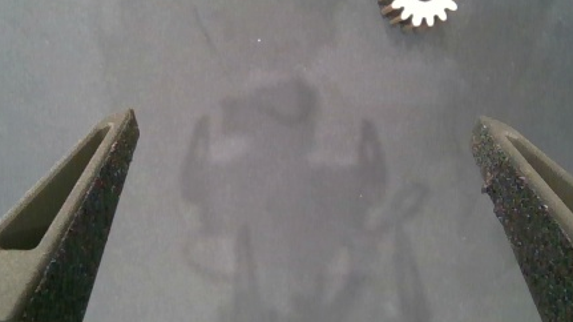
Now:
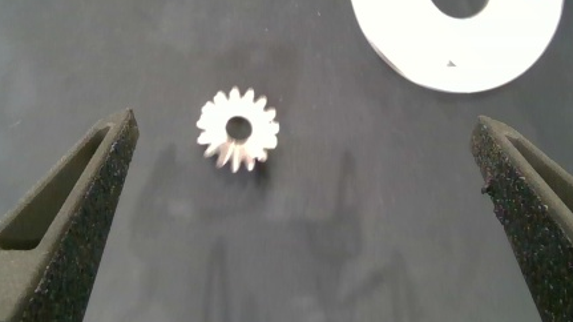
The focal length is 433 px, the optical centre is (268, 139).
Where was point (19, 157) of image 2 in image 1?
out of view
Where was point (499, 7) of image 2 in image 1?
out of view
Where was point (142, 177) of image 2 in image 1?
[323, 25]
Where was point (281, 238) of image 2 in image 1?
[432, 102]
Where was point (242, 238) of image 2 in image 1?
[398, 95]
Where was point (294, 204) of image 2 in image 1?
[451, 73]
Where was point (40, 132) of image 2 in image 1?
out of view
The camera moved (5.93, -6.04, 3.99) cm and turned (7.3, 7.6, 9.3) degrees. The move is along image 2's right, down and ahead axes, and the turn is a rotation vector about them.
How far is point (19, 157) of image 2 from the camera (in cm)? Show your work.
In image 1: out of view, so can't triangulate
Estimated depth ≈ 23.3 cm
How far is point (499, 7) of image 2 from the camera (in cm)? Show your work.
In image 1: out of view, so can't triangulate
Estimated depth ≈ 26.5 cm
